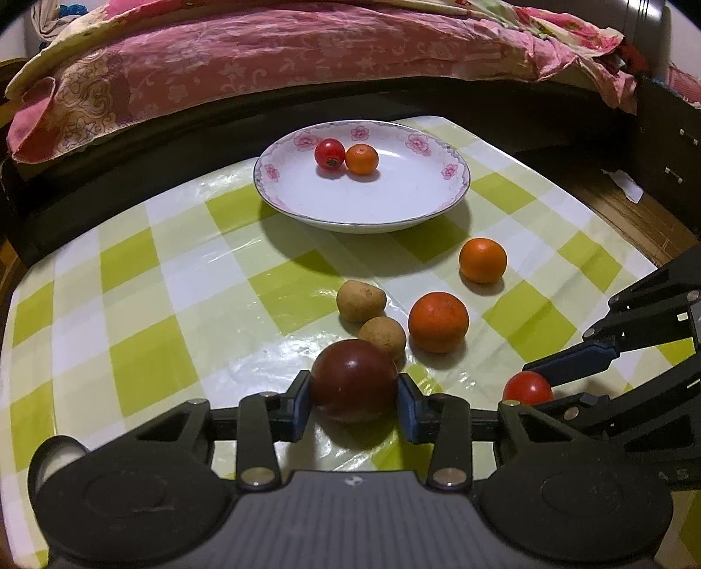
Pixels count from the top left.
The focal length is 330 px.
Which is more close to camera, the spot at pixel (x=503, y=113) or the spot at pixel (x=306, y=387)?
The spot at pixel (x=306, y=387).
Which is more close to camera, the spot at pixel (x=248, y=39) or the spot at pixel (x=277, y=413)?
The spot at pixel (x=277, y=413).
Which is more close to camera, the spot at pixel (x=431, y=239) or the spot at pixel (x=320, y=175)?
The spot at pixel (x=431, y=239).
What's the camera's distance to the spot at pixel (x=254, y=115)? Give it in centimeters.
29.0 centimeters.
If you measured straight from the spot at pixel (x=306, y=387) to the spot at pixel (x=503, y=113) with a ruler, what would you get? Give it in centimeters.
58.5 centimeters.
